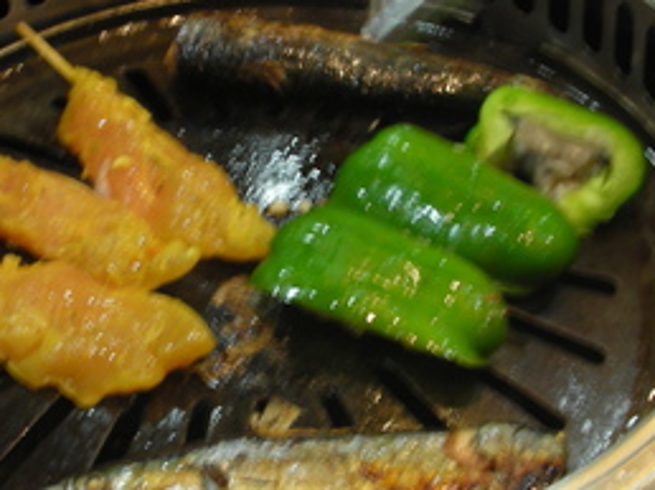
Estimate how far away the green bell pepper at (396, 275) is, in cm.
48.0
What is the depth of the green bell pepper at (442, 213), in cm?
50.3
